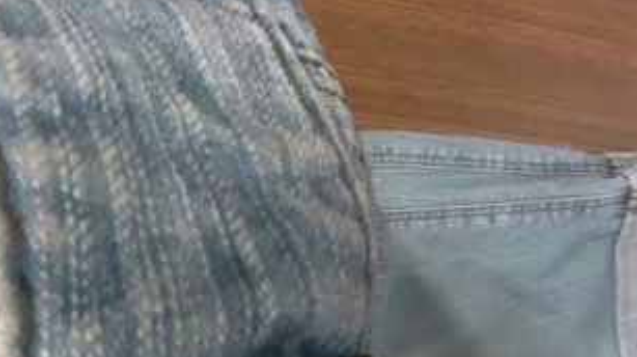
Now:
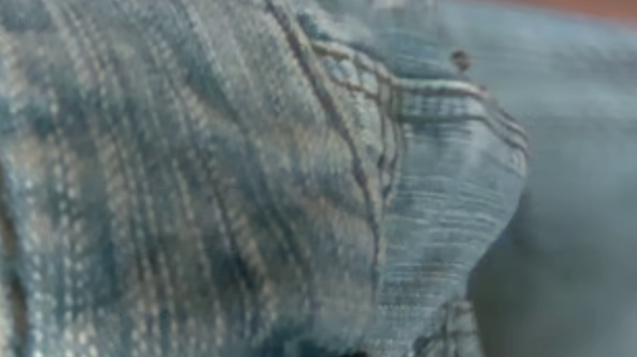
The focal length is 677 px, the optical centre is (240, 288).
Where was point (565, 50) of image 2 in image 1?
[503, 168]
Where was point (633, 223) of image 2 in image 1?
[576, 279]
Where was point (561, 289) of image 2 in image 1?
[534, 332]
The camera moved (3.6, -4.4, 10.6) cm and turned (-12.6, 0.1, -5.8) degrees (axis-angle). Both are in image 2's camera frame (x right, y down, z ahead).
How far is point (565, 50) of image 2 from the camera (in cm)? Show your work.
Same point in image 1: (503, 168)
Lens distortion: small
Corrected for the turn = (503, 168) rotated by (12.6, -0.1, 5.8) degrees = (537, 36)
Shift in x = 537 - 565 = -28 px
Pixels from centre = 537 - 240 = 297 px
Depth = (focal length · move right - pixels from centre · move ahead) / shift = (677 · 3.6 - 297 · 10.6) / (-28) = (2437.2 - 3148.2) / (-28) = -711 / (-28) = 25.4 cm
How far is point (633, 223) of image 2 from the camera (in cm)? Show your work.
Same point in image 1: (576, 279)
Lens distortion: small
Corrected for the turn = (576, 279) rotated by (12.6, -0.1, 5.8) degrees = (589, 163)
Shift in y = 163 - 223 = -60 px
Pixels from centre = 163 - 288 = -125 px
Depth = (focal length · move down - pixels from centre · move ahead) / shift = (677 · (-4.4) - (-125) · 10.6) / (-60) = (-2978.8 - (-1325)) / (-60) = -1653.8 / (-60) = 27.6 cm
